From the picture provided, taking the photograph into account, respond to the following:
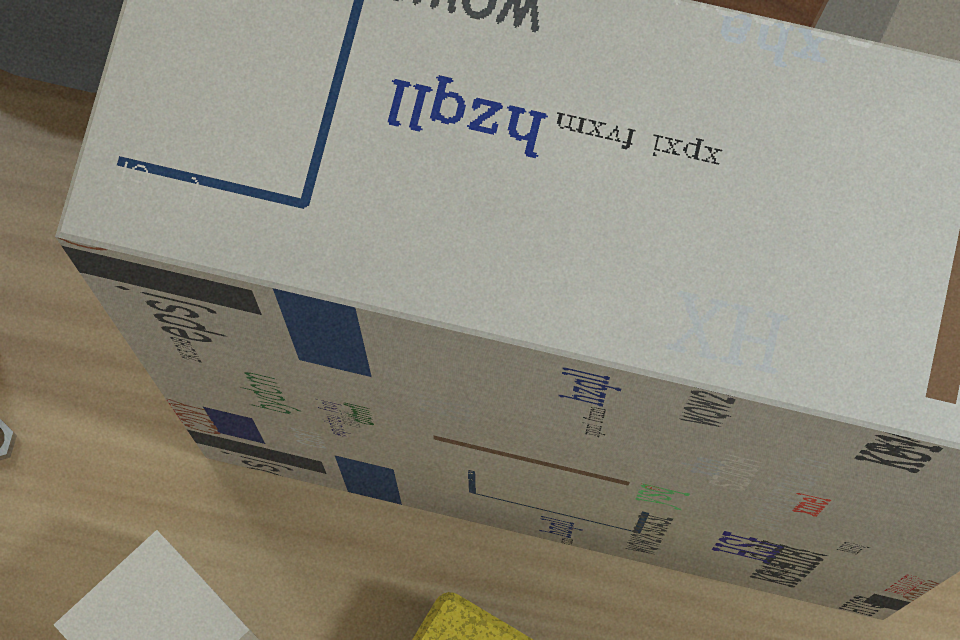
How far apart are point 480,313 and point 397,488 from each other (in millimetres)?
183

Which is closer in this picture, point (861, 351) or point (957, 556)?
point (861, 351)

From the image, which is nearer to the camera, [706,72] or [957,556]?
[706,72]

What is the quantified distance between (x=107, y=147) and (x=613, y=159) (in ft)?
0.262

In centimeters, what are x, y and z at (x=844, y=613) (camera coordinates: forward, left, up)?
(57.1, -8.6, -7.0)

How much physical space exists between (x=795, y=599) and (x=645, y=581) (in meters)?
0.036

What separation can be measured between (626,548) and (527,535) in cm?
2.9

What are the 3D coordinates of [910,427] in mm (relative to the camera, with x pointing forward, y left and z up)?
(369, -66, -16)

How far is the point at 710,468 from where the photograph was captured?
0.434m

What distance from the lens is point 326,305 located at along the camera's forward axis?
0.378m

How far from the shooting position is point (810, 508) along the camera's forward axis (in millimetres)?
449

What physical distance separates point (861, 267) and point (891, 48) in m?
0.036

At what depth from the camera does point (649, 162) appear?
1.243ft

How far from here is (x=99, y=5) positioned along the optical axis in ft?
1.944

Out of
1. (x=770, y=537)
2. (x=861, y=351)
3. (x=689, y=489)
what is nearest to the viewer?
(x=861, y=351)

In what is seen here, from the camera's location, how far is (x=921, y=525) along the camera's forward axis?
0.439m

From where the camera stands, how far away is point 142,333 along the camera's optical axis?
1.443ft

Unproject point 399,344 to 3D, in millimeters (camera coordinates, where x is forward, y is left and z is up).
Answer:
(394, 13, -4)

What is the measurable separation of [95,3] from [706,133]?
0.254 m

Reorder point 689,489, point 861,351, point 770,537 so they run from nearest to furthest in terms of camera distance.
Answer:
1. point 861,351
2. point 689,489
3. point 770,537

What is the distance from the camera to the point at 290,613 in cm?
57.1

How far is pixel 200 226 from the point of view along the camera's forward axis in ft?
1.236
